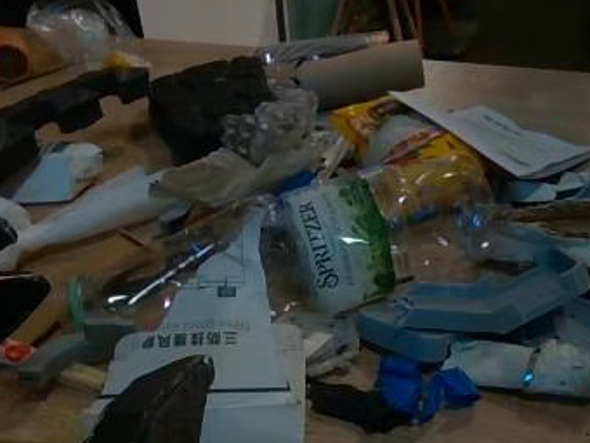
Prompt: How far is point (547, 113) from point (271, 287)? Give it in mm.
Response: From point (547, 113) to point (271, 287) it is 302 millimeters.

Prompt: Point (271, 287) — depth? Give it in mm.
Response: The range from the camera to point (271, 287) is 332 millimeters.

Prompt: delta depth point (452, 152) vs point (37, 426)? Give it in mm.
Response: Compared with point (37, 426), point (452, 152) is farther from the lens by 99 millimeters.

